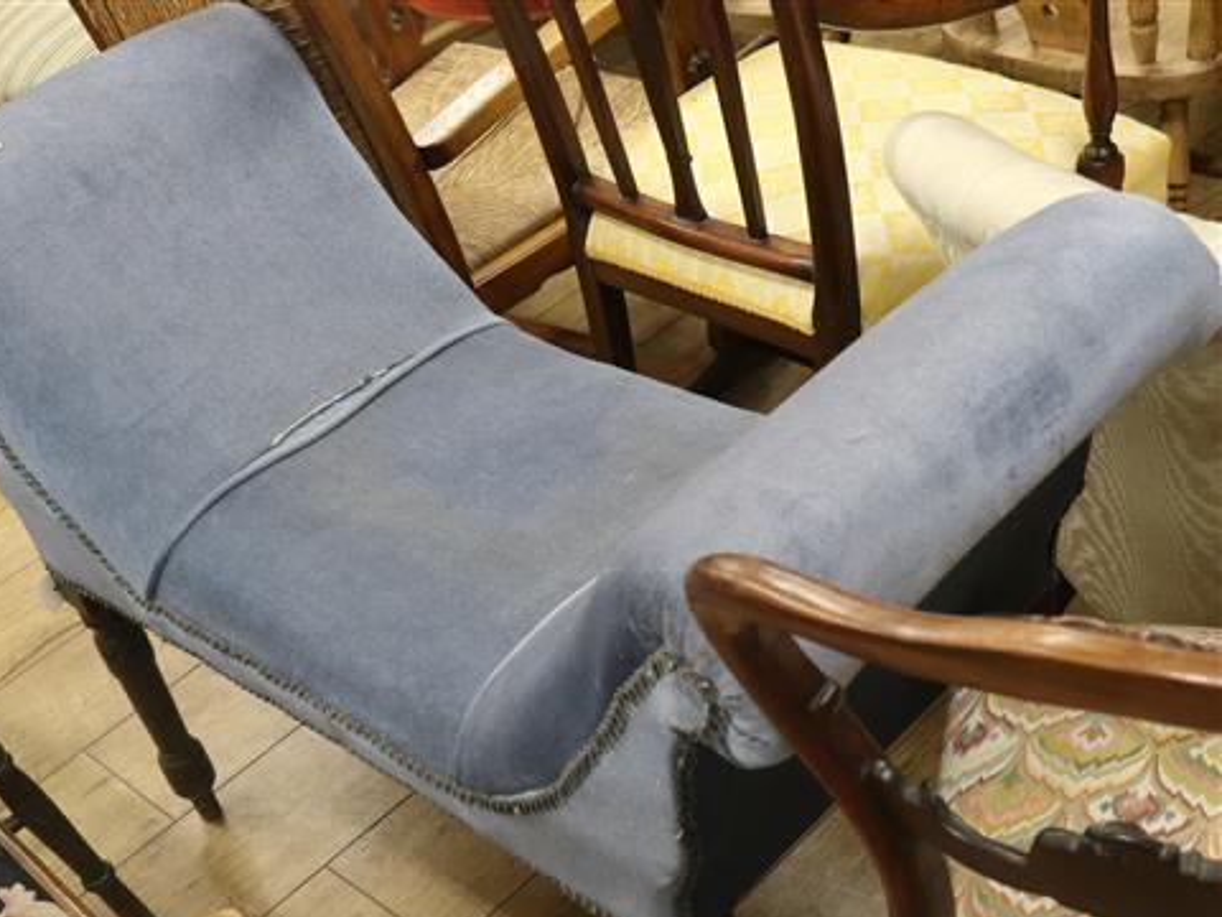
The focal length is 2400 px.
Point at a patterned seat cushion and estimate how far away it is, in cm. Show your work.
Location: (866, 177)
Edges: (586, 238), (1162, 136)
Apparent span = √((1162 - 586)² + (238 - 136)²) = 585 px
Physical span ≈ 53.3 cm
Distance = focal length · physical span / apparent span = 2400 · 53.3 / 585 = 218.7 cm
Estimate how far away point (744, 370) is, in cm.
267.8
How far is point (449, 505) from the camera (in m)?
1.863
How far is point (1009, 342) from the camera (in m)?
1.475
